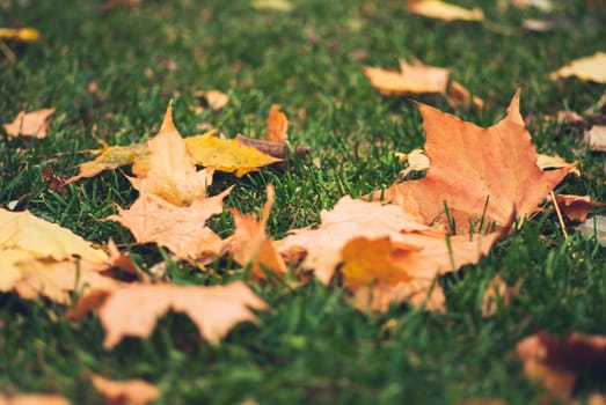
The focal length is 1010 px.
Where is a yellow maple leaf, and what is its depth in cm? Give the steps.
Pixel: (227, 154)
Endpoints: (188, 146), (280, 161)
Apparent span = √((280 - 188)² + (161 - 146)²) = 93 px
Physical span ≈ 7.8 cm
Depth = focal length × physical span / apparent span = 1010 × 7.8 / 93 = 84.7 cm
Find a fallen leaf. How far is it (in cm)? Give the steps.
Pixel: (476, 171)
Endpoints: (374, 194), (571, 164)
Apparent span = √((571 - 374)² + (194 - 164)²) = 199 px
Physical span ≈ 14.9 cm
Depth = focal length × physical span / apparent span = 1010 × 14.9 / 199 = 75.6 cm
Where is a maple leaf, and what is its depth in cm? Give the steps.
Pixel: (179, 300)
Endpoints: (74, 311), (267, 304)
Apparent span = √((267 - 74)² + (311 - 304)²) = 193 px
Physical span ≈ 12.0 cm
Depth = focal length × physical span / apparent span = 1010 × 12.0 / 193 = 62.8 cm
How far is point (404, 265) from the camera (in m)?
0.693
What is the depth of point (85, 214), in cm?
79.9
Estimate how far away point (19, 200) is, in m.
0.816
